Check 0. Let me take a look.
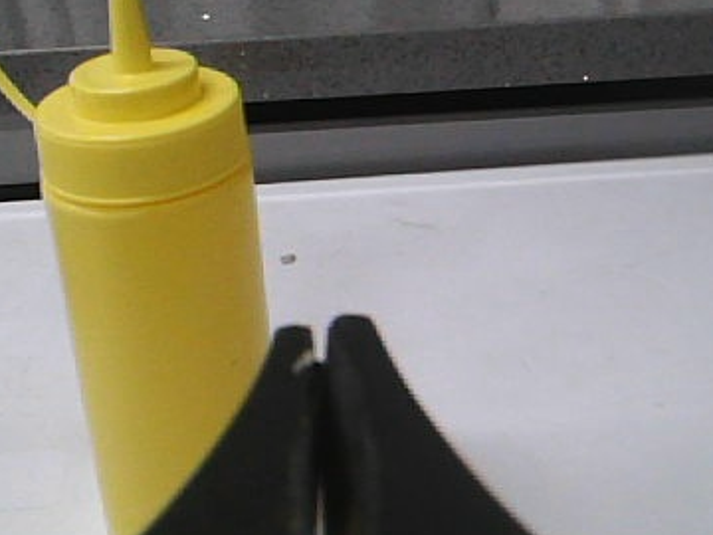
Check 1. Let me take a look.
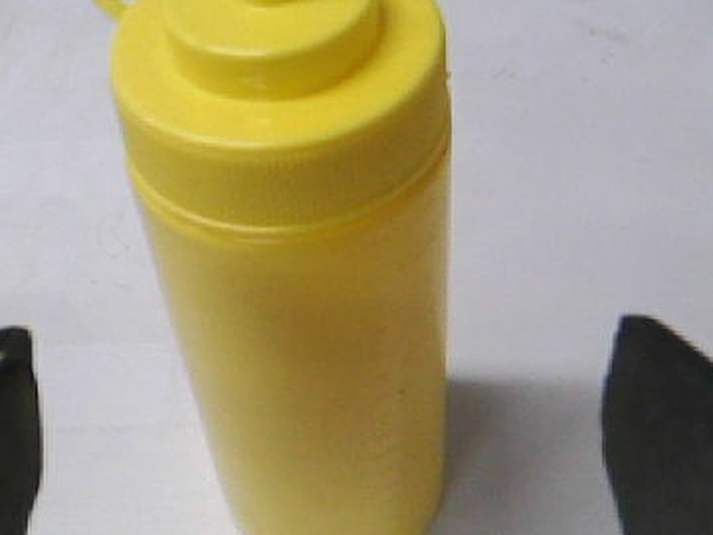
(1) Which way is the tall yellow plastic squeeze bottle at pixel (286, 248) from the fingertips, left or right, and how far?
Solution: Around 1.0 centimetres left.
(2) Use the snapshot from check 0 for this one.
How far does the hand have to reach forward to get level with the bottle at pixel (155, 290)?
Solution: The bottle at pixel (155, 290): 15.0 centimetres.
